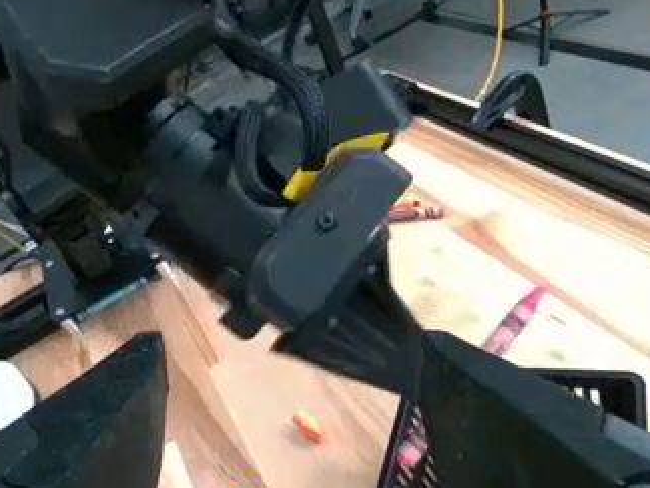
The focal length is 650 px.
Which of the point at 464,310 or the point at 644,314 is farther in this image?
the point at 464,310

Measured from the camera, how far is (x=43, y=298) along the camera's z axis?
63.6cm

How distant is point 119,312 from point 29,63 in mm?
461

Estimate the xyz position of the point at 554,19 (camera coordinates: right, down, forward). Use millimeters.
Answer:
(930, -924, 2803)

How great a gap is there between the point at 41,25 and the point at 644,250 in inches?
16.20

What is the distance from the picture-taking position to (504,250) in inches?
19.69

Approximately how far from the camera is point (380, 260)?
24.7cm

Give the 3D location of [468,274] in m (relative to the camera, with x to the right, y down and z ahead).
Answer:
(0.103, 0.022, 0.494)

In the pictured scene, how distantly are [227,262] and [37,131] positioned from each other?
9.0 centimetres

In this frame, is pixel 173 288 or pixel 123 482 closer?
pixel 123 482

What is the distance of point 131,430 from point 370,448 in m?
0.343

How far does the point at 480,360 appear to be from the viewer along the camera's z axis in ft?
0.309

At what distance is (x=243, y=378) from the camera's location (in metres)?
0.481

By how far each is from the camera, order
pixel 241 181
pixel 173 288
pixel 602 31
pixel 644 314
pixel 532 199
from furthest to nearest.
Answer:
pixel 602 31 → pixel 173 288 → pixel 532 199 → pixel 644 314 → pixel 241 181

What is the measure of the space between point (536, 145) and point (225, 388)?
32.8 cm

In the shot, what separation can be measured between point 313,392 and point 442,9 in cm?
315.1

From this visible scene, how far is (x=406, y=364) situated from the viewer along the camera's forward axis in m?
0.256

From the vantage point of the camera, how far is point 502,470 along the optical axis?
0.082 m

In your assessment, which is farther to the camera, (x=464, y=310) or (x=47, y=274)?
(x=47, y=274)

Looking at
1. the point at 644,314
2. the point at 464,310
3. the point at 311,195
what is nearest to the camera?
the point at 311,195

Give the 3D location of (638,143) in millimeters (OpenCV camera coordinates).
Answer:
(882, -285, 1968)

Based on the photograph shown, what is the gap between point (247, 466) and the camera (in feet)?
1.369

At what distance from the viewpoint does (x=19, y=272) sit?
2.417 ft
